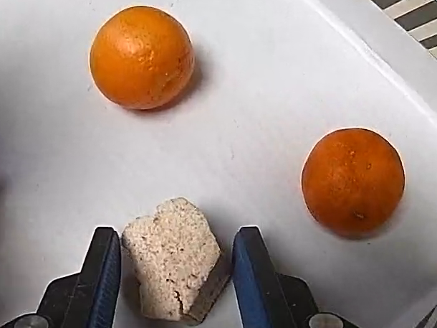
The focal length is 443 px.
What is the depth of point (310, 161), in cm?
12.2
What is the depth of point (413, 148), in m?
0.14
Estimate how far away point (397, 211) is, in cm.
12.7
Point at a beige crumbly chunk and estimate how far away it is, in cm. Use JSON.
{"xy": [175, 276], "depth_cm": 10.8}
